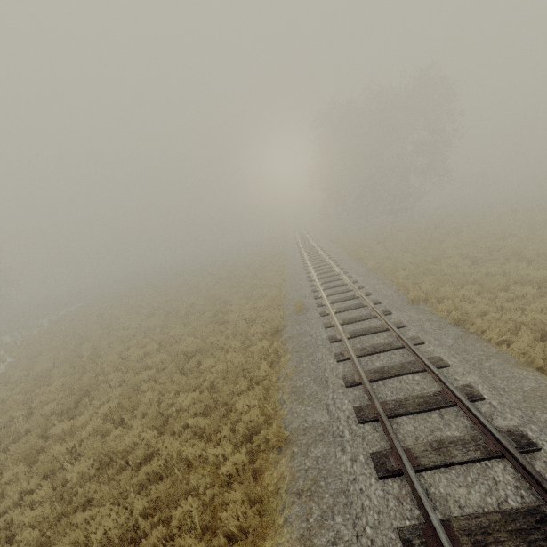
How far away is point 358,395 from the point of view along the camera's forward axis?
6521mm

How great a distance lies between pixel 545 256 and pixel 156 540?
17893mm

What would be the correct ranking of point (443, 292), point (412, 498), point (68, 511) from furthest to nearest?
point (443, 292) → point (68, 511) → point (412, 498)

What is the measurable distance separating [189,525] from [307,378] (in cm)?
413

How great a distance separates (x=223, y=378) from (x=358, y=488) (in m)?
6.14

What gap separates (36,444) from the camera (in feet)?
26.7

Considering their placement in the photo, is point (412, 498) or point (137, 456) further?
point (137, 456)

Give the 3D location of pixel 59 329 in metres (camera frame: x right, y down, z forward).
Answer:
(-17.93, 4.71, 24.04)

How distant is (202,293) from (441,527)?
72.4 feet

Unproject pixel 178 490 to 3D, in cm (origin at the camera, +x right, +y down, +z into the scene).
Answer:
(-194, 443, 578)

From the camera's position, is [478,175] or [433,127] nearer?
[433,127]

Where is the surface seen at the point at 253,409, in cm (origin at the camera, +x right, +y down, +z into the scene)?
(-49, 346, 719)

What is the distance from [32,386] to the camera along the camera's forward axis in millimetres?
12394

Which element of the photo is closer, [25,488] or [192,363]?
[25,488]

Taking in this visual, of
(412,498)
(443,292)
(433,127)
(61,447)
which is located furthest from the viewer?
(433,127)

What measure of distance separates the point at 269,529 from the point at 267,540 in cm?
19

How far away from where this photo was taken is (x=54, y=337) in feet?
70.3

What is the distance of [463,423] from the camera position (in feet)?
16.7

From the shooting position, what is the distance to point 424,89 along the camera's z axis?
32970 millimetres

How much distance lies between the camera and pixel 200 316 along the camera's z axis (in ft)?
58.8
